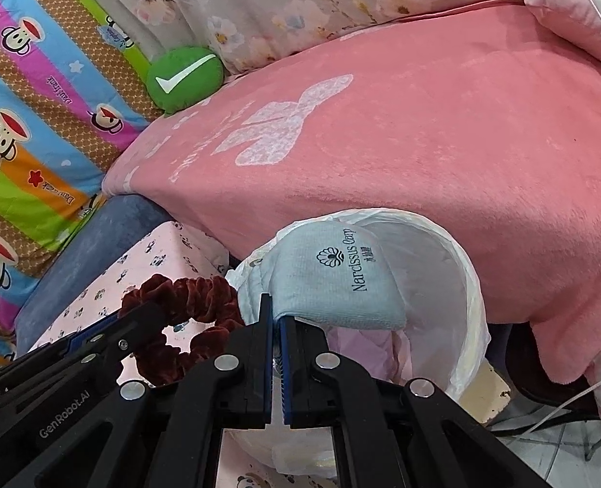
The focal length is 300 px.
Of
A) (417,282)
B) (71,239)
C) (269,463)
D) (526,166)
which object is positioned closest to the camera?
(269,463)

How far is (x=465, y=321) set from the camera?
0.614ft

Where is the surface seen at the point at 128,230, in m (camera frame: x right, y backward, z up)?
(-0.499, -0.772, 0.038)

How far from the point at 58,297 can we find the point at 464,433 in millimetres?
929

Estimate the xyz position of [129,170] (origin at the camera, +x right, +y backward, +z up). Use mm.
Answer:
(-554, -843, 238)

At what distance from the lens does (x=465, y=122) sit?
10.65 inches

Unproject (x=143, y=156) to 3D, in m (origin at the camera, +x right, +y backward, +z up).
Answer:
(-0.516, -0.865, 0.290)

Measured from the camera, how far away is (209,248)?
624mm

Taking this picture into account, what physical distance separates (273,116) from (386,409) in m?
0.534

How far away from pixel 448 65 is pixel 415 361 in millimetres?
427

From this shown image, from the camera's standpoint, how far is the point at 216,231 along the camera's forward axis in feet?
1.958

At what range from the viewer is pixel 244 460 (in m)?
0.195

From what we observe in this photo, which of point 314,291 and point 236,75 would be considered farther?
point 236,75

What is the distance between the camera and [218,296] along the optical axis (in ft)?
0.573

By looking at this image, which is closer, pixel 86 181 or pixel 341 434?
pixel 341 434

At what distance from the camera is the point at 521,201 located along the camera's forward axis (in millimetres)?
194

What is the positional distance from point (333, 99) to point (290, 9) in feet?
1.911

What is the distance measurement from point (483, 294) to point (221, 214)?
0.422 meters

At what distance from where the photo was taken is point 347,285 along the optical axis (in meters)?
0.123

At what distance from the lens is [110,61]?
0.891 meters

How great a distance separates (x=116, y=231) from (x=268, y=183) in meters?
0.624

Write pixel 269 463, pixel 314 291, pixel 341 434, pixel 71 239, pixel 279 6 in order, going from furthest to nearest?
pixel 71 239 → pixel 279 6 → pixel 269 463 → pixel 314 291 → pixel 341 434

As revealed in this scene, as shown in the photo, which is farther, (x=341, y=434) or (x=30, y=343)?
(x=30, y=343)
